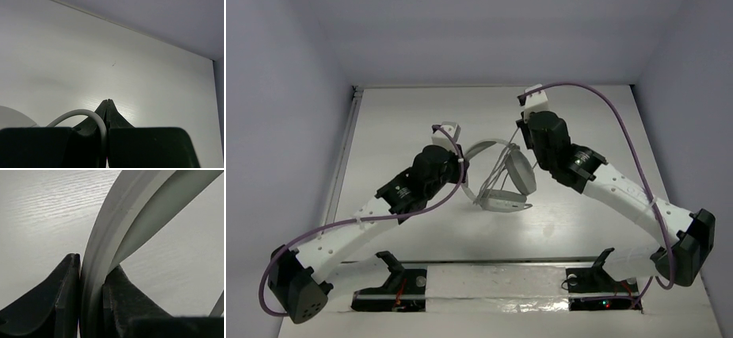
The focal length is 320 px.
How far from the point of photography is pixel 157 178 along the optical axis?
0.313 ft

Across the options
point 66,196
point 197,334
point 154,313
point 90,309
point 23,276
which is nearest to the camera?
point 197,334

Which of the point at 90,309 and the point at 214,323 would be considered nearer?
the point at 214,323

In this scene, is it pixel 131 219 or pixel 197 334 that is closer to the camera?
pixel 197 334

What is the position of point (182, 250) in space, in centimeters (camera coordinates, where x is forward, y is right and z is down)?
(38.3, 8.3, -0.5)

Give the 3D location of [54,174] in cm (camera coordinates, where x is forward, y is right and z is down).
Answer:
(35.3, -6.4, -8.9)

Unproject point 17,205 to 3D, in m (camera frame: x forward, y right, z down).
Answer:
(0.338, -0.101, -0.052)

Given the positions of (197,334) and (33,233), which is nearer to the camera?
(197,334)

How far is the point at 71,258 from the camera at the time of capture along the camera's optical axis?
0.462 feet

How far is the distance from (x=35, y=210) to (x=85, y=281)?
25.1cm

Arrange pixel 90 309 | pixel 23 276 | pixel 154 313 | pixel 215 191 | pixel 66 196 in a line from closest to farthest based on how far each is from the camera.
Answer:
pixel 154 313 → pixel 90 309 → pixel 23 276 → pixel 66 196 → pixel 215 191

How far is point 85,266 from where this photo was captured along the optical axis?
11.3cm

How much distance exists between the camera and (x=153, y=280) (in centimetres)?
36.8

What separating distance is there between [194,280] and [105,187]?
0.15 metres

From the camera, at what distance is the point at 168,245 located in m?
0.38

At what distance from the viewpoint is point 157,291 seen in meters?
0.37

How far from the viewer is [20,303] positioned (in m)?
0.09

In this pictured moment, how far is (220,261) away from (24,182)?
0.811ft

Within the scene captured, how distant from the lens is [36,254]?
0.34 meters

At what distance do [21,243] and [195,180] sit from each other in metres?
0.25

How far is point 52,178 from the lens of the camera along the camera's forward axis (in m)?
0.35

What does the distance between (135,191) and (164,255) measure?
28.4 centimetres

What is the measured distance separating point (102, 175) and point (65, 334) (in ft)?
0.98
